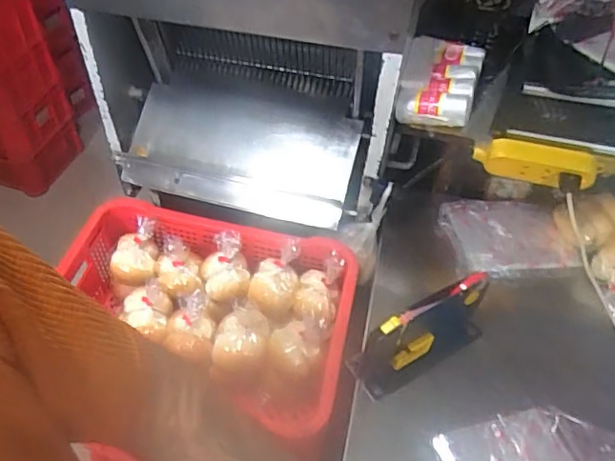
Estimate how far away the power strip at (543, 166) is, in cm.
82.2
